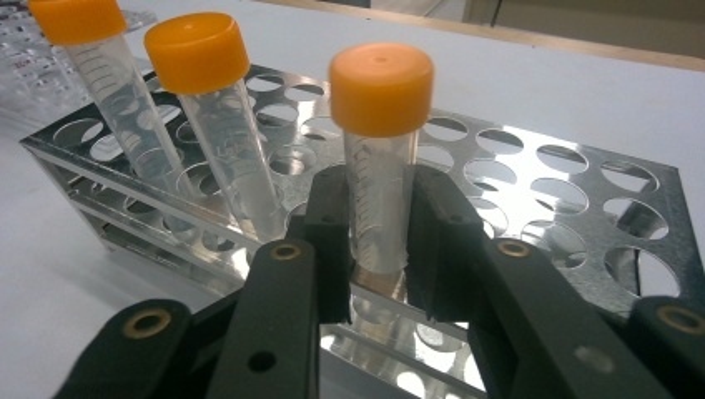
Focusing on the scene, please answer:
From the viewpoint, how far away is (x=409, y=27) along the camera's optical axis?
0.440m

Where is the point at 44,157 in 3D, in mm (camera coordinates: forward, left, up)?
(148, 127, 18)

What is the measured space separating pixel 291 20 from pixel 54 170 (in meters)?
0.371

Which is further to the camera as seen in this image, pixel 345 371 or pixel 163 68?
pixel 345 371

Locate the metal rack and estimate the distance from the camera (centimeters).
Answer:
(572, 178), 13.3 centimeters

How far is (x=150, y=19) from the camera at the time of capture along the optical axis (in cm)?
25.9

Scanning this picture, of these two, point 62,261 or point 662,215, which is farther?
point 62,261

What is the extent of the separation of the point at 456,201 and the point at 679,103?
35.6cm

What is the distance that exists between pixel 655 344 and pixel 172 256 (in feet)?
0.593

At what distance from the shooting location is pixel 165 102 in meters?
0.169

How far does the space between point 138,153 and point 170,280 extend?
8.2cm

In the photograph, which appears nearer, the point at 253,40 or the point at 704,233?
the point at 704,233

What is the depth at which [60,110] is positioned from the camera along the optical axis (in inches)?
10.24

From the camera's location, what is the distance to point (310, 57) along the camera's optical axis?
0.378m

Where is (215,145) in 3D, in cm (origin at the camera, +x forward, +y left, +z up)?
(9.6, 3.6, 1.5)

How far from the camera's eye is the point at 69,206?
8.69 inches

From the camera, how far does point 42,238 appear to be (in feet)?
0.666

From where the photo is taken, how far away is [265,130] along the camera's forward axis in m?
0.153
